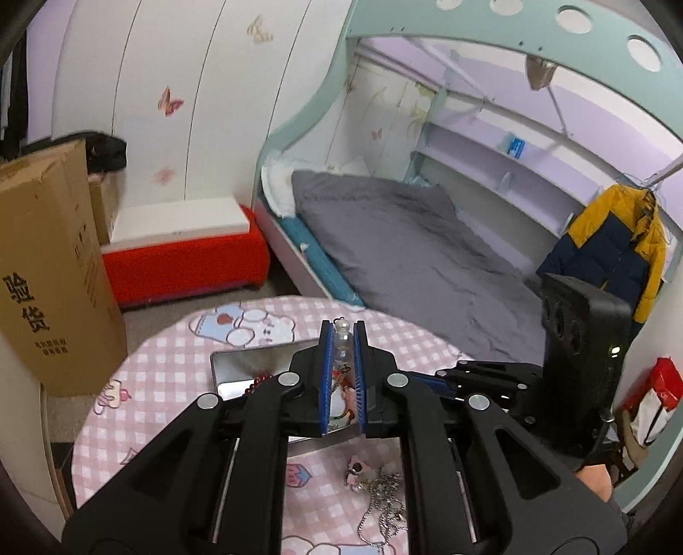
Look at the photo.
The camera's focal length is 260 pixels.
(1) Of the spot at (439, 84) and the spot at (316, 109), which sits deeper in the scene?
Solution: spot at (439, 84)
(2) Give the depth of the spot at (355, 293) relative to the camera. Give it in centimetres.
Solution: 85.0
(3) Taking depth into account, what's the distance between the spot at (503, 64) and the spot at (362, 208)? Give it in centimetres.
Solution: 143.4
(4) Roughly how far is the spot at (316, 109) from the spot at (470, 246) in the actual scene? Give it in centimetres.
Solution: 104.3
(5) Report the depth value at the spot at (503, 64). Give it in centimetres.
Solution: 112.2
